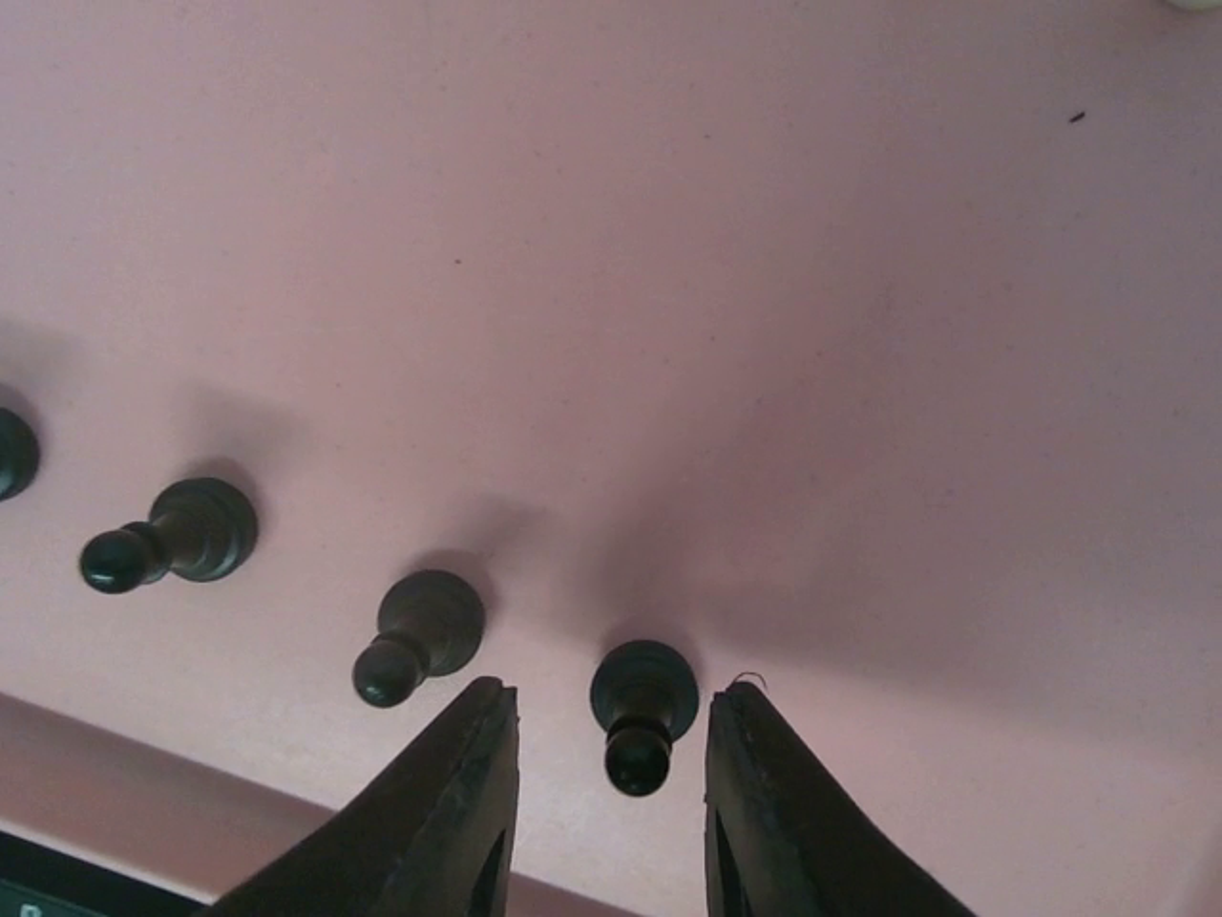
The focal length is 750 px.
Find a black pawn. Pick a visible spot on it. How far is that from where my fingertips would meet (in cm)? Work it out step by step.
Where the fingertips would meet: at (620, 722), depth ≈ 9.5 cm
Black pawn: at (197, 535), depth ≈ 10.5 cm
Ahead = object depth - fingertip depth = 10.5 - 9.5 = 1.0 cm
Right of the fingertips ≈ -5.9 cm
Down from the fingertips ≈ -2.3 cm
Distance = sqrt(ahead^2 + right^2 + down^2) = sqrt(1.0^2 + (-5.9)^2 + (-2.3)^2) = 6.4 cm
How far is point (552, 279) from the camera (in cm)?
10.3
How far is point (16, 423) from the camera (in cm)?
11.3
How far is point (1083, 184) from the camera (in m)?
0.09
